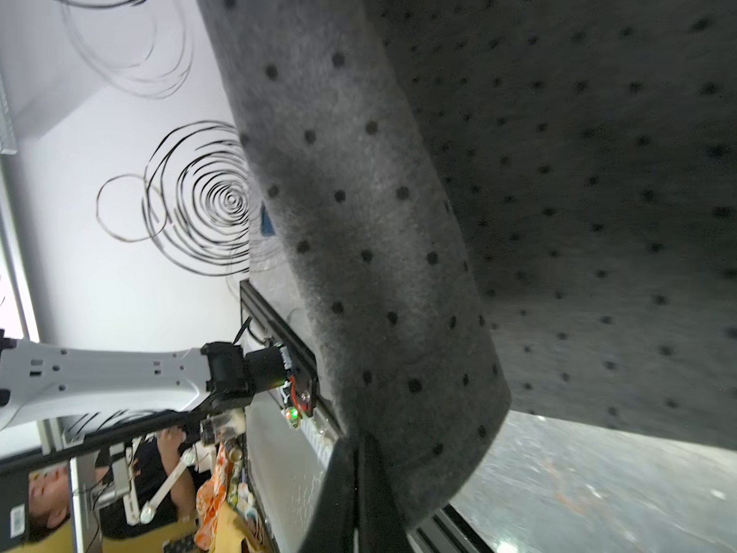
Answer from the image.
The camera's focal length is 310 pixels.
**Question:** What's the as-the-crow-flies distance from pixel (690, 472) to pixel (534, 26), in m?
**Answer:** 0.216 metres

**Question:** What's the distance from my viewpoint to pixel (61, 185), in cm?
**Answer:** 53.7 centimetres

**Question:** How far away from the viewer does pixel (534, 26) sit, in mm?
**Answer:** 173 millimetres

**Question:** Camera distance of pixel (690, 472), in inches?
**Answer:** 5.5 inches

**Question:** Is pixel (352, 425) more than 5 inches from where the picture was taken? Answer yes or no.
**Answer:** no

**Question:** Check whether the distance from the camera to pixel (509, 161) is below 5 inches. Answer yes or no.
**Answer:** no

